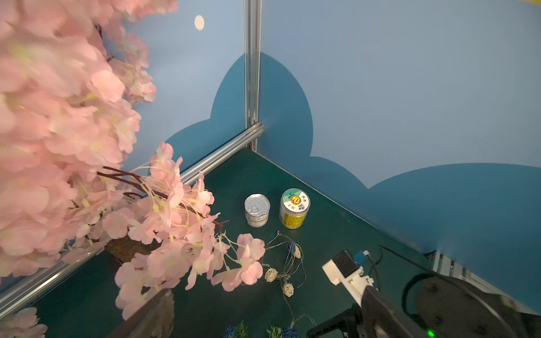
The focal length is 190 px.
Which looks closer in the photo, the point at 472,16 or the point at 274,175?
the point at 472,16

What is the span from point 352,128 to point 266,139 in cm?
33.0

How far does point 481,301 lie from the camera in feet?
0.562

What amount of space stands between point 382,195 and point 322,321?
1.231 feet

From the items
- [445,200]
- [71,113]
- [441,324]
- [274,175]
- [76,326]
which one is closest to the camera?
[71,113]

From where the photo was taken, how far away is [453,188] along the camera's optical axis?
45.5cm

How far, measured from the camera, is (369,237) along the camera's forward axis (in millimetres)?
582

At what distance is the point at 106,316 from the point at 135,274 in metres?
0.350

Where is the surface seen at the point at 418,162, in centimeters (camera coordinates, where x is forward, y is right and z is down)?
(46.9, 37.4, -4.7)

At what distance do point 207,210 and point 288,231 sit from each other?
397 millimetres

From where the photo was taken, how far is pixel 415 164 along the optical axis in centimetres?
47.6

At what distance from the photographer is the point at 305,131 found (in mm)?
618

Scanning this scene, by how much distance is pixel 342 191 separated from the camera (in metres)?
0.667

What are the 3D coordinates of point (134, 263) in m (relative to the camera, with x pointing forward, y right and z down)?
(0.209, -0.147, 0.083)

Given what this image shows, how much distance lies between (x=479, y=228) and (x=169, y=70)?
82.3 centimetres

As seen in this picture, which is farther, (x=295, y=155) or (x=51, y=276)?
(x=295, y=155)

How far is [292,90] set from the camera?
0.560 metres

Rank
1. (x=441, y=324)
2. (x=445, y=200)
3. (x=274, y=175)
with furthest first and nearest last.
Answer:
(x=274, y=175)
(x=445, y=200)
(x=441, y=324)

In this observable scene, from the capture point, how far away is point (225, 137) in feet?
2.214

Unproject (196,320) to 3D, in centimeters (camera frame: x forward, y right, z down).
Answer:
(42.1, -15.7, 28.7)

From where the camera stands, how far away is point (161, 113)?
460 mm

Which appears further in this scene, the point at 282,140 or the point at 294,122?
the point at 282,140

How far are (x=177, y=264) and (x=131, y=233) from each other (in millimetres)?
55
